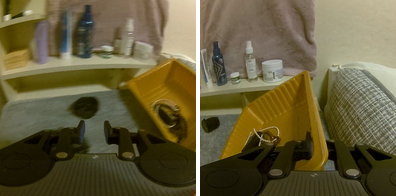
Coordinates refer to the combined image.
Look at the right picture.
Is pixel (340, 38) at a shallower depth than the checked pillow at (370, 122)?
no

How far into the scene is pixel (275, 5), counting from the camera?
That's 31.9 cm.

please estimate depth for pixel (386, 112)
Pixel (386, 112) sits about 18.9 cm away.

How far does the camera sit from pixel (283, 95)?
Pixel (283, 95) sits about 32.1 cm away.

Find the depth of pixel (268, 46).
Depth: 38.7 cm.

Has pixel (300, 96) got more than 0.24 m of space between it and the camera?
yes

